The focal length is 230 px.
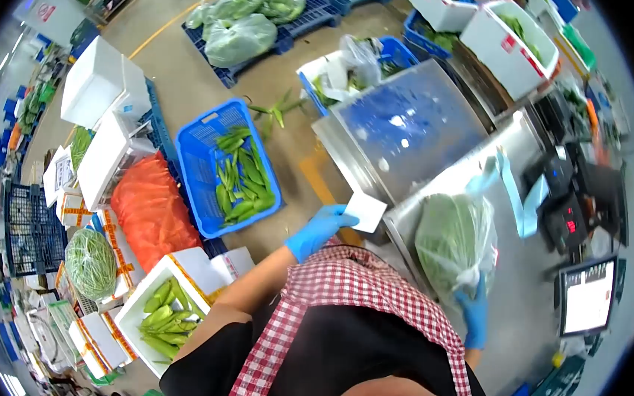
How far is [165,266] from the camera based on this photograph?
63.4 cm

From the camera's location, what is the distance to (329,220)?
41.3cm

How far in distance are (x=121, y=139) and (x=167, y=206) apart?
0.550 meters

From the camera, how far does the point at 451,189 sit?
612 mm

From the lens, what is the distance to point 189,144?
4.009 ft

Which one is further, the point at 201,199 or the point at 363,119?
the point at 201,199

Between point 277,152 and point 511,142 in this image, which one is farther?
point 277,152

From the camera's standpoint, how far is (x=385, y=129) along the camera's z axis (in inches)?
32.63

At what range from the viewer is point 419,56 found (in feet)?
3.956

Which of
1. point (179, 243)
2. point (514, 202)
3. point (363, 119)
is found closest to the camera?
point (514, 202)

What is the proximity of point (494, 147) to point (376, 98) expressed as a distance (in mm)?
492

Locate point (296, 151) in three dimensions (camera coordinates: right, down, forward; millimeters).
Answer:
(-137, -309, 1496)

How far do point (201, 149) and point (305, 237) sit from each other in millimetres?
1280

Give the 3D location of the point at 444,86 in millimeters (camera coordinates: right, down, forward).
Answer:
(566, -491, 808)

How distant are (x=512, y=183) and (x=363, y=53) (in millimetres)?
1000

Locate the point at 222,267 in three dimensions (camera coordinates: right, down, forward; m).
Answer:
(-0.393, 0.290, 0.864)

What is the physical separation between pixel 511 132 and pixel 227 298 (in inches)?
42.45

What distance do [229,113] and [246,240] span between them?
0.825 metres

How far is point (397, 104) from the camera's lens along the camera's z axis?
826 millimetres

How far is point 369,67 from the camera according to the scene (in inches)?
44.36

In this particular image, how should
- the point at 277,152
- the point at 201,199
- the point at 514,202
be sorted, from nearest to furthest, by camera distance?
1. the point at 514,202
2. the point at 201,199
3. the point at 277,152

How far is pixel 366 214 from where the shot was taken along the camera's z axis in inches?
17.51
